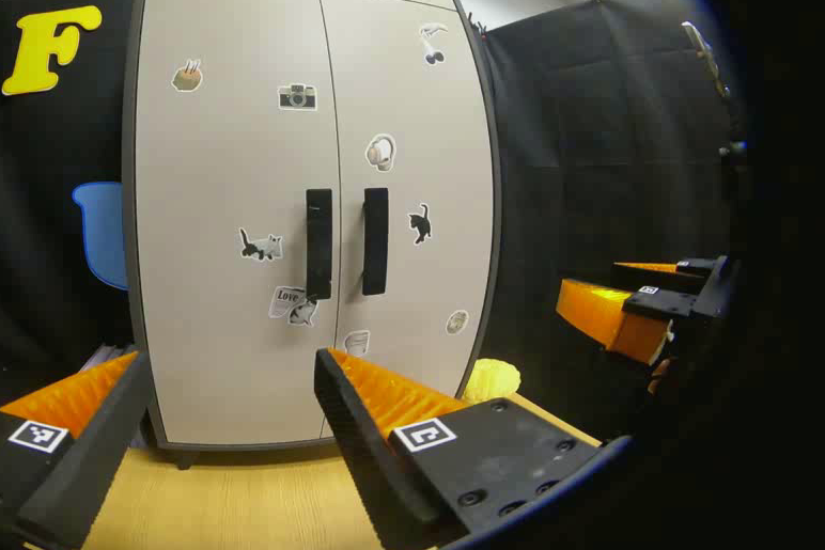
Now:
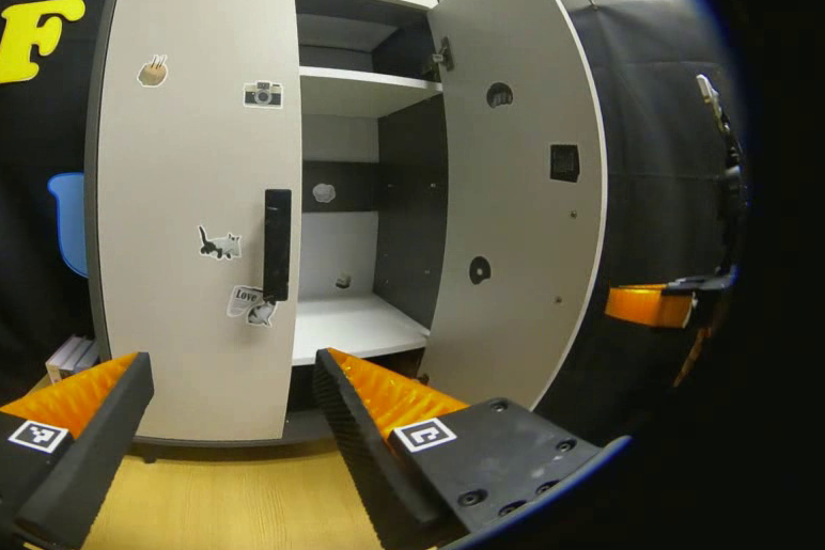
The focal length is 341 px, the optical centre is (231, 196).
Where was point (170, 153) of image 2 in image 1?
[209, 156]
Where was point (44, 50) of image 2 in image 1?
[62, 60]
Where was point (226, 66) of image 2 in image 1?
[259, 70]
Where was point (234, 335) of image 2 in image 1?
[275, 336]
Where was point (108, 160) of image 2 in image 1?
[145, 165]
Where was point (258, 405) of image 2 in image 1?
[296, 406]
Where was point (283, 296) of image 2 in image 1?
[326, 295]
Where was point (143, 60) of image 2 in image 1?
[177, 65]
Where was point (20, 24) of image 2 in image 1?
[37, 33]
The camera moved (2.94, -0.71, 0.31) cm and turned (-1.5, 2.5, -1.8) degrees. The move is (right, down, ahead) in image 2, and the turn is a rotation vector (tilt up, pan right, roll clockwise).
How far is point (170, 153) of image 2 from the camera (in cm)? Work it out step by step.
Match in image 1: (209, 156)
Lens distortion: small
With the camera's turn undone = (209, 156) rotated by (1.5, -2.5, 1.8) degrees = (195, 146)
Shift in x = 195 − 170 = 25 px
Pixels from centre = 195 − 231 = -36 px
Depth = (focal length × move right − pixels from centre × move ahead) / shift = (341 × 2.94 − (-36) × 0.31) / 25 = (1002.54 − (-11.16)) / 25 = 1013.7 / 25 = 40.5 cm
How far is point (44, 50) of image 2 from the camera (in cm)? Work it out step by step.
Match in image 1: (62, 60)
Lens distortion: too large to triangulate
Depth by eye ≈ 74.0 cm
